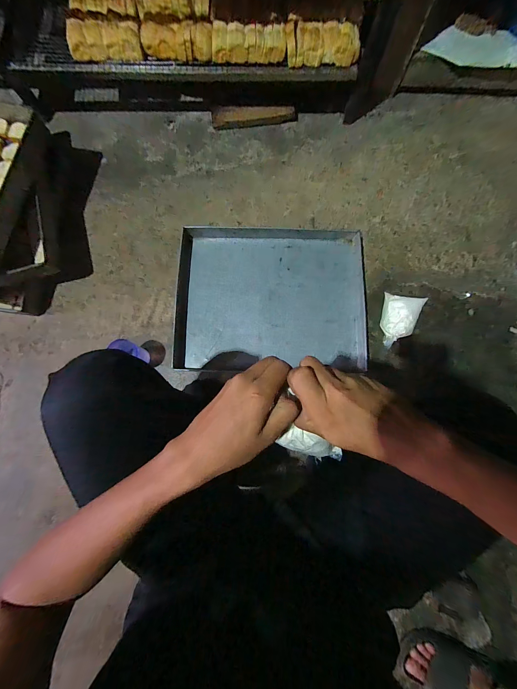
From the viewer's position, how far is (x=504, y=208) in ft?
2.76

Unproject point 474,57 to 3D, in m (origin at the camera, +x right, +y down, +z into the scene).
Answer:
(0.659, -0.877, 0.820)

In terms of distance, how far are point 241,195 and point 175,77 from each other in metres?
0.34

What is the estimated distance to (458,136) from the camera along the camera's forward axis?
2.891 ft

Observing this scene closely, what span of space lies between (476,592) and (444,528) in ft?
0.59

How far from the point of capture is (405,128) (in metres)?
0.89

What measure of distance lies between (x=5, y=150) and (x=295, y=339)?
89.7 centimetres

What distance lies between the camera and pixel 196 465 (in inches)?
9.66

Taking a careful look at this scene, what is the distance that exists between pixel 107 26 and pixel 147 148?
0.854 feet

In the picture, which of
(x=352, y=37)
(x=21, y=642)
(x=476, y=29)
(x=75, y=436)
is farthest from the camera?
(x=476, y=29)

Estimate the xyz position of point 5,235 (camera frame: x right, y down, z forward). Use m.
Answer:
(-0.616, -0.266, 0.655)

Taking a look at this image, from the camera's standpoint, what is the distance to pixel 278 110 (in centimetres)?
89.7

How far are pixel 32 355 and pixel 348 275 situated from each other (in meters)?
0.94

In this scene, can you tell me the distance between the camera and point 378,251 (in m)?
0.82

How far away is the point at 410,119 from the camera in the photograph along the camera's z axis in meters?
0.90

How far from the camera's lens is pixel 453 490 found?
0.756 feet

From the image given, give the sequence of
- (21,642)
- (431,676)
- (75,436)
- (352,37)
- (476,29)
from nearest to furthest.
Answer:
(21,642) → (75,436) → (431,676) → (352,37) → (476,29)

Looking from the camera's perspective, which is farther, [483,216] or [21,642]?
[483,216]

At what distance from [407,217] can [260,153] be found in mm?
511

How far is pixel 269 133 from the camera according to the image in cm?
88.5

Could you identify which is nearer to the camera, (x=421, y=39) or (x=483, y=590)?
(x=483, y=590)

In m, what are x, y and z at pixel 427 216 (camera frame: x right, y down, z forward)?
(0.529, -0.401, 0.843)

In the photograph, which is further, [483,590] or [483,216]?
[483,216]
